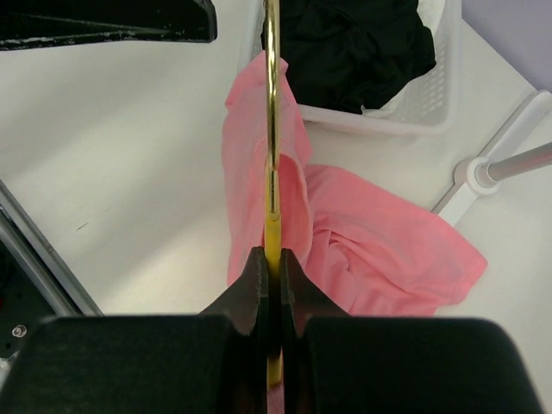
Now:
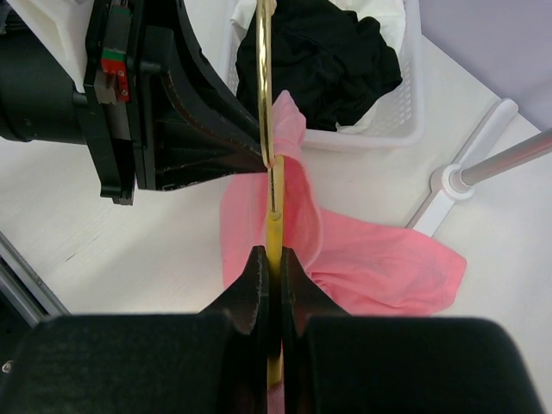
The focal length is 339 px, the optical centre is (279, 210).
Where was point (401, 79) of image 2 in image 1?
[435, 63]
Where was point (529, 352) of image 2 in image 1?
[540, 355]
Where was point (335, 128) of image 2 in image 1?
[360, 111]
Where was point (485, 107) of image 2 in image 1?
[519, 98]
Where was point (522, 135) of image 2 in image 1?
out of view
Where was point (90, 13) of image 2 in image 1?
out of view
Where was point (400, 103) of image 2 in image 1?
[431, 88]
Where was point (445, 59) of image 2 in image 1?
[481, 45]
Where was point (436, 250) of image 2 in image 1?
[455, 245]
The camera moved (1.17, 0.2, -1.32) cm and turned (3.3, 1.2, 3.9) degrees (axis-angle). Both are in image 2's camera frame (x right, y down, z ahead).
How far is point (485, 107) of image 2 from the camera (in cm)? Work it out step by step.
In image 1: (519, 98)
Lens distortion: small
Without the rotation = (519, 98) rotated by (-3.3, -1.2, -3.9) degrees = (497, 105)
Disparity in x = 497 - 485 = 12 px
Pixels from centre = 497 - 279 = 218 px
Depth = (focal length · move right - pixels from centre · move ahead) / disparity = (339 · 1.17 - 218 · (-1.32)) / 12 = (396.63 - (-287.76)) / 12 = 684.39 / 12 = 57.0 cm
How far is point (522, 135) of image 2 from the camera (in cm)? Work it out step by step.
In image 1: out of view, so can't triangulate
Depth by eye ≈ 55.3 cm
